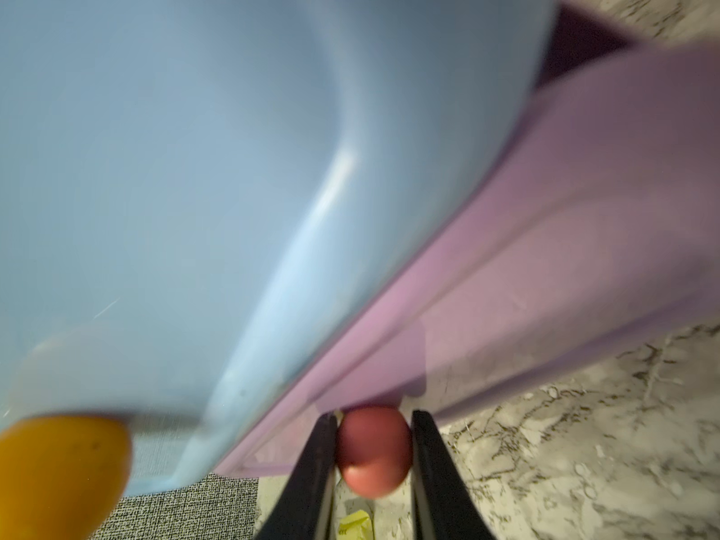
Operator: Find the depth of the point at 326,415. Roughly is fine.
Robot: ~3 inches
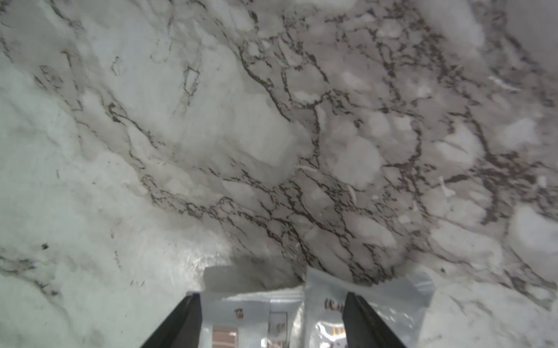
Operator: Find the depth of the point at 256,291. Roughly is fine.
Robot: ~5 inches
